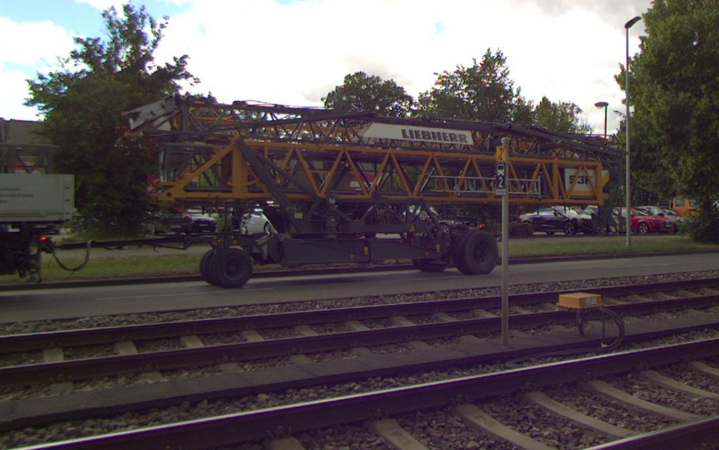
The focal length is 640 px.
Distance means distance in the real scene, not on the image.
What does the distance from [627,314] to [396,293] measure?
322 cm

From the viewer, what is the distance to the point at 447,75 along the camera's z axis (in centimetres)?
2801

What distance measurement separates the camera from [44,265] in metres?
12.6

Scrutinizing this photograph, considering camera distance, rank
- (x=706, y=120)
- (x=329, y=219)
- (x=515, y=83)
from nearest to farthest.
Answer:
(x=329, y=219), (x=706, y=120), (x=515, y=83)

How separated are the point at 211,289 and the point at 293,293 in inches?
70.7

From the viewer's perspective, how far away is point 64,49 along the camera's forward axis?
69.0ft

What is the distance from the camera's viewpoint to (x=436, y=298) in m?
8.84

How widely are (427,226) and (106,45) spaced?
46.5 feet

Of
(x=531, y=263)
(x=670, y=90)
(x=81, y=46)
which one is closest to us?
(x=531, y=263)

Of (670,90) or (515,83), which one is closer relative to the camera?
(670,90)

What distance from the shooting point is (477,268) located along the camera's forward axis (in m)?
15.6

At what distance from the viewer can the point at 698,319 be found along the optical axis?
23.4ft

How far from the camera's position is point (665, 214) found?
32047mm

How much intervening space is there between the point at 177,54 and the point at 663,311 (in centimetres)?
1782

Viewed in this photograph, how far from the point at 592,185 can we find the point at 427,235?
5.15 meters

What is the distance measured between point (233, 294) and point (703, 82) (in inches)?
848

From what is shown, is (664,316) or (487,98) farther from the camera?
(487,98)

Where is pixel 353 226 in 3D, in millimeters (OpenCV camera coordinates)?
(-107, 32, 13840)

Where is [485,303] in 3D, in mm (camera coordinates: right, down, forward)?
(1826, 1083, 9199)

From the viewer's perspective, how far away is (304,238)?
47.8 feet

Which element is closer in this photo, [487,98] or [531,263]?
[531,263]

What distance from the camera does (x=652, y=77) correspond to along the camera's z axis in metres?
25.3

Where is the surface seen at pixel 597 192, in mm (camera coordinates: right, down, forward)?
(6802, -876, 17843)
